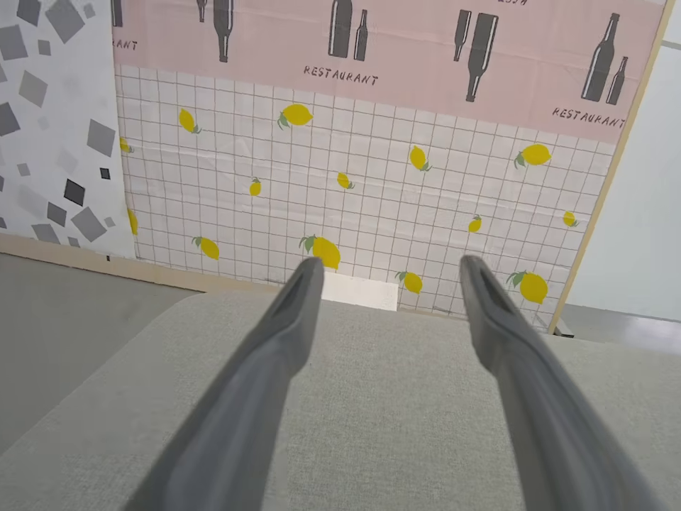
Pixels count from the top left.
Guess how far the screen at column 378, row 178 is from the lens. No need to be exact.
86 cm

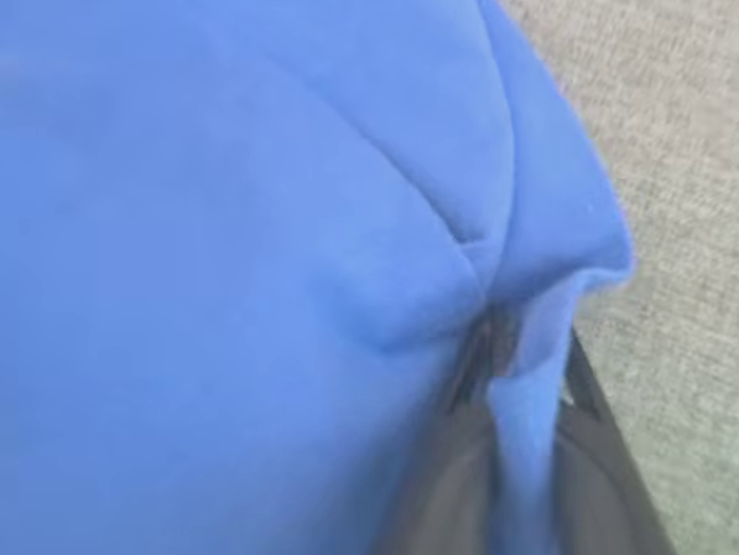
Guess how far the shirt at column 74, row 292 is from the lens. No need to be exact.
12 cm

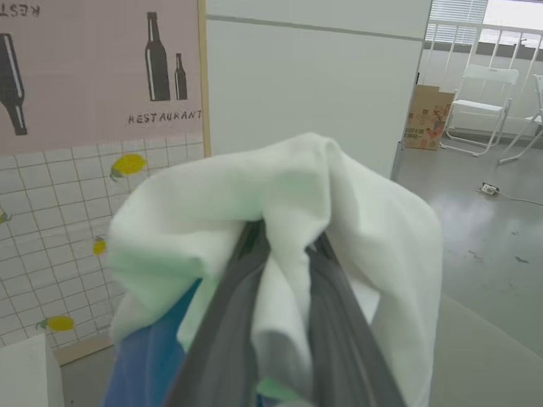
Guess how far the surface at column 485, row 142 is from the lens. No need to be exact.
279 cm

